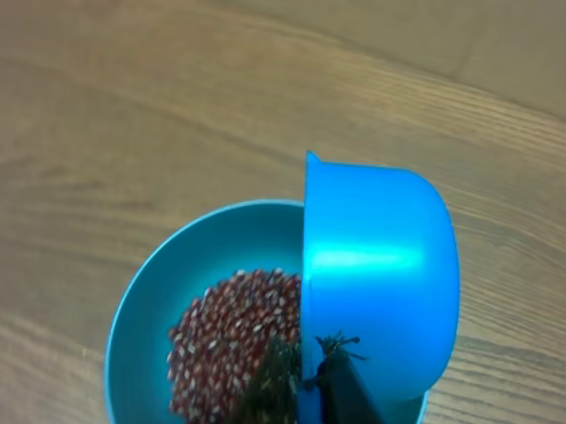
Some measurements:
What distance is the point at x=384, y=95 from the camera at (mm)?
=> 433
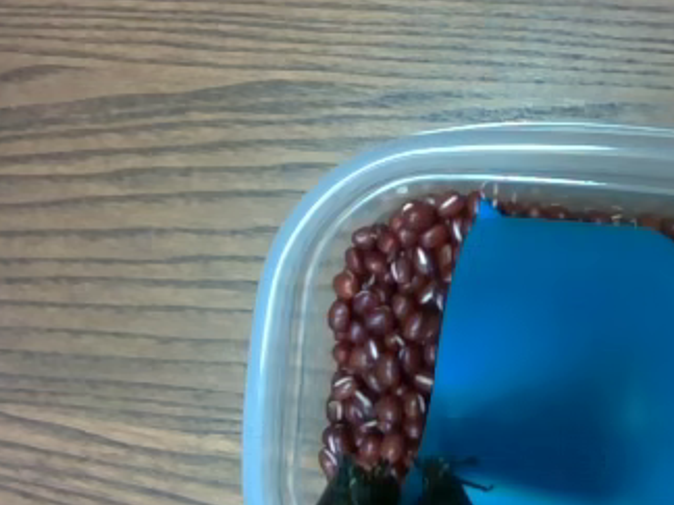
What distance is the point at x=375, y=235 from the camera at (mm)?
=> 156
